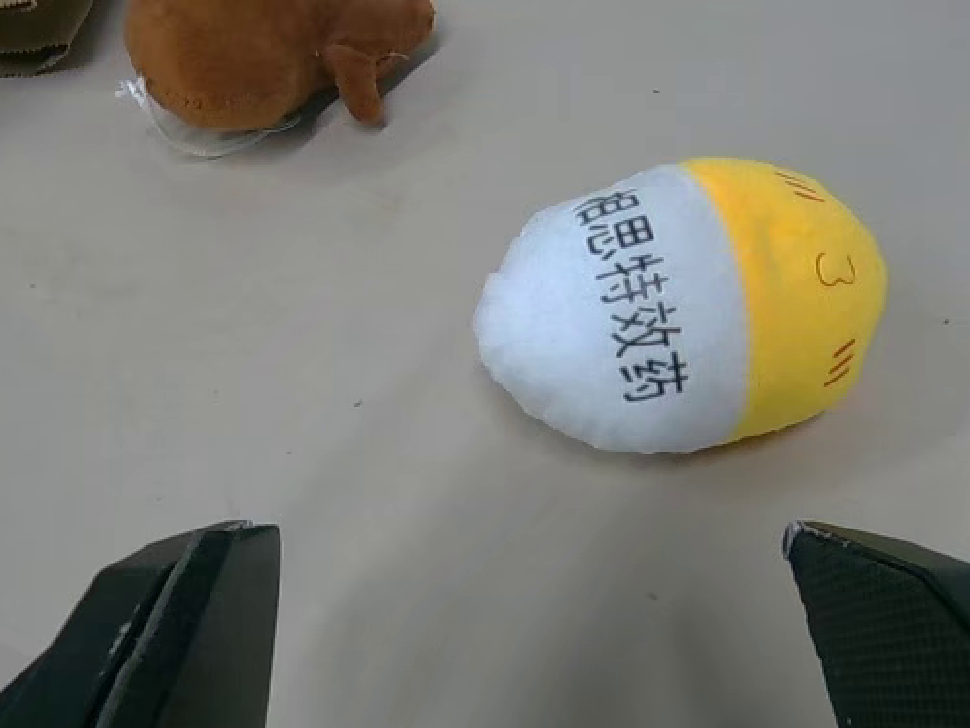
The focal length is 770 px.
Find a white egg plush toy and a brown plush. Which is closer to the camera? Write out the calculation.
White egg plush toy: at (688, 306), depth ≈ 15.7 cm
Brown plush: at (226, 63), depth ≈ 23.3 cm
Comparison: 15.7 < 23.3
Answer: white egg plush toy
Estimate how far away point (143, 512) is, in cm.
18.8
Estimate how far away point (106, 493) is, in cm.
19.2
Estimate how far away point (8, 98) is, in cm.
28.4
